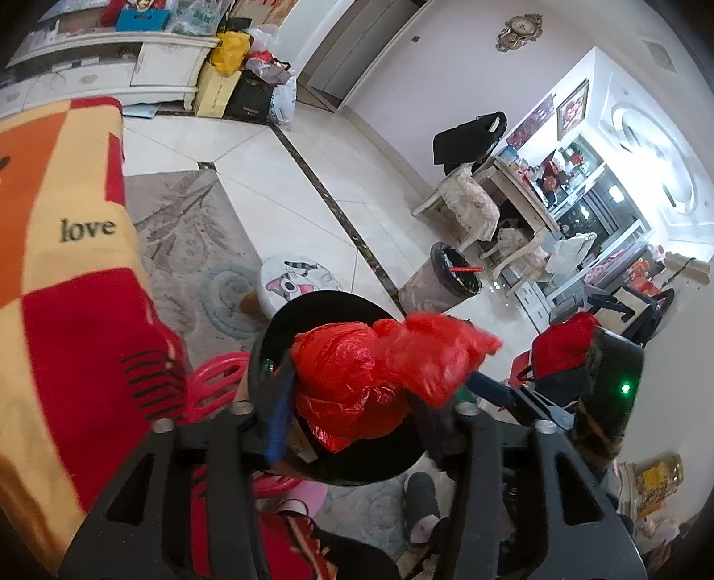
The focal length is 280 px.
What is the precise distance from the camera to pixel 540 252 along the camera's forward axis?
2058 millimetres

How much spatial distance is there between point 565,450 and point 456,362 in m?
0.047

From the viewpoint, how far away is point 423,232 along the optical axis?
1899mm

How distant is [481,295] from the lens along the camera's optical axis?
195.5 centimetres

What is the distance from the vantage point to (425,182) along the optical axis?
7.853ft

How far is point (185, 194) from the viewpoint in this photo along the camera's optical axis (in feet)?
2.798

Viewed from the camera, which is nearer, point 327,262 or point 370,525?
point 370,525

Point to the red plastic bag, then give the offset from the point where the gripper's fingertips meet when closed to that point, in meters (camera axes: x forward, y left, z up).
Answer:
[357, 384], offset (-0.036, -0.002, 0.002)

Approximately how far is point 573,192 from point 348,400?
4.576 m

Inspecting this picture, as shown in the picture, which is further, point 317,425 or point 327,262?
point 327,262

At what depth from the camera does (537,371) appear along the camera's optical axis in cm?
59.1

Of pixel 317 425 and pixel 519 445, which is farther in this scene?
pixel 317 425

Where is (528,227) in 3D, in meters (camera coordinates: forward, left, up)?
(2.249, -1.716, 0.629)

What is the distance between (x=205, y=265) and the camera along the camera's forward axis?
75.2cm

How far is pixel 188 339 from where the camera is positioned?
0.604m

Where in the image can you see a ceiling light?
(643,147)

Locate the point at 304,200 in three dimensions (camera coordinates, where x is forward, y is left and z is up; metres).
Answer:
(1.263, 0.234, 0.438)

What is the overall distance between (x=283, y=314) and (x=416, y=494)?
0.781 meters

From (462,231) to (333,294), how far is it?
2.341 meters
